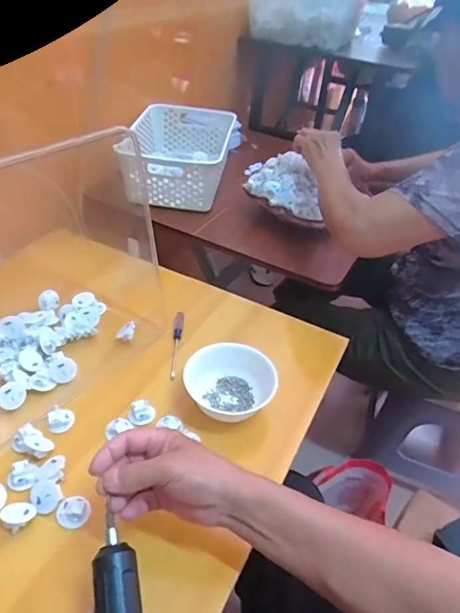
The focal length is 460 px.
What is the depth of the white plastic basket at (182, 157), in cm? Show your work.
Opposite edges: (113, 148), (229, 148)
Actual span across the line of sight ≈ 25.0 cm
Span in pixels = 229 - 113 = 116 px
Distance = focal length · actual span / span in pixels = 460 · 25.0 / 116 = 99.1 cm
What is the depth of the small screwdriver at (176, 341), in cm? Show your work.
Opposite edges: (179, 312), (174, 376)
Actual span across the line of sight ≈ 9.5 cm
Span in pixels = √((179 - 174)² + (376 - 312)²) = 64 px
Distance = focal length · actual span / span in pixels = 460 · 9.5 / 64 = 68.3 cm
